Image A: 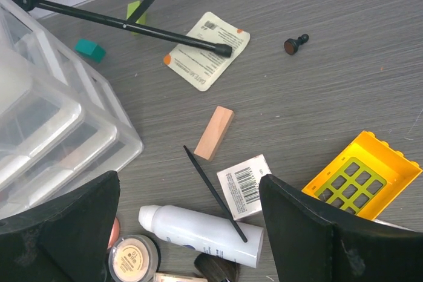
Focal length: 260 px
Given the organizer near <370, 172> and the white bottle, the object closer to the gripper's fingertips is the white bottle.
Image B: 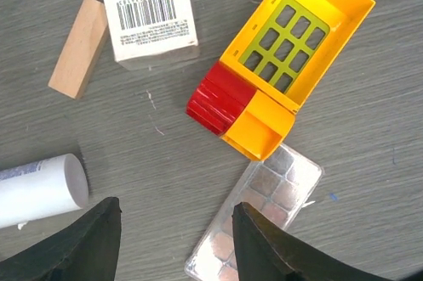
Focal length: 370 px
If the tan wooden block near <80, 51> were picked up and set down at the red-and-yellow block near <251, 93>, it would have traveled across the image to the right.
